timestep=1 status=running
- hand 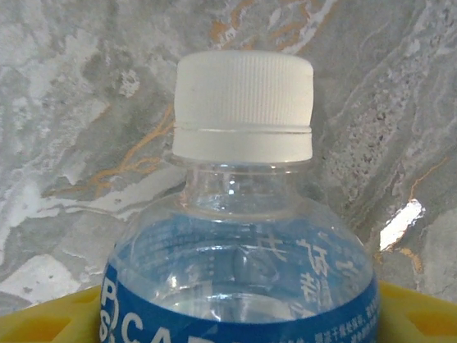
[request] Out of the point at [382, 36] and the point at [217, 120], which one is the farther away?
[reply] The point at [382, 36].
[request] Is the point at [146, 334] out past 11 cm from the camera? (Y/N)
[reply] N.
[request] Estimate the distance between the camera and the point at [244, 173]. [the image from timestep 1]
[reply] 7.5 cm.
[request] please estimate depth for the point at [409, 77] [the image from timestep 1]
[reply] 9.8 cm.
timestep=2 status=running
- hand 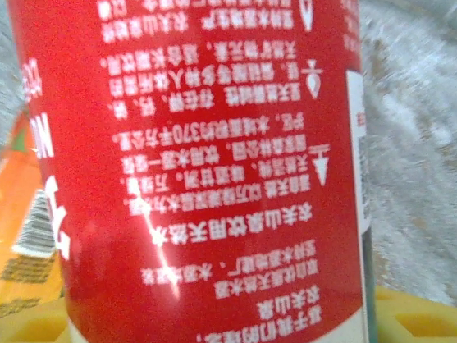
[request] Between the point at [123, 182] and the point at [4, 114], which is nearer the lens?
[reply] The point at [123, 182].
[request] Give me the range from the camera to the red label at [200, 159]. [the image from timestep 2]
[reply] 4.9 cm.
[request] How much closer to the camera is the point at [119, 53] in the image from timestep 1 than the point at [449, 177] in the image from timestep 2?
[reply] 10.9 cm.
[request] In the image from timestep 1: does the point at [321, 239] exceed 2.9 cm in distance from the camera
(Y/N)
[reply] Y.
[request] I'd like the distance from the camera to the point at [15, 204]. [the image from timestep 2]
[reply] 15.5 cm.
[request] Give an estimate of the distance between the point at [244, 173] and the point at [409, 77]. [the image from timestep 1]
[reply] 6.5 cm.
